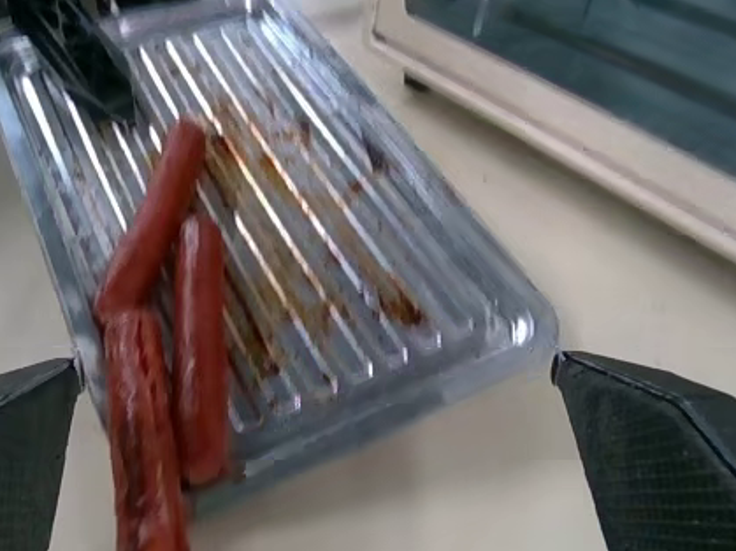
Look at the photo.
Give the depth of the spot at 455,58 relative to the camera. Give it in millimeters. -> From the viewpoint of this photo, the spot at 455,58 is 386 millimeters away.
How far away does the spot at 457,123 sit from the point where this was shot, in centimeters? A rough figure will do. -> Seen from the camera, the spot at 457,123 lies at a depth of 43 centimeters.
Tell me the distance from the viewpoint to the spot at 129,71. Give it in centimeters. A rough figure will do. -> The spot at 129,71 has a depth from the camera of 28 centimeters.
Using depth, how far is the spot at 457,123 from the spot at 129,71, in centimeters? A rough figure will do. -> A string stretched from the spot at 457,123 to the spot at 129,71 would measure 22 centimeters.
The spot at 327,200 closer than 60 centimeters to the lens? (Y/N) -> Y
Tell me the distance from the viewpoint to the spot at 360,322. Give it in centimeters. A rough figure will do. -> The spot at 360,322 lies at roughly 24 centimeters from the camera.
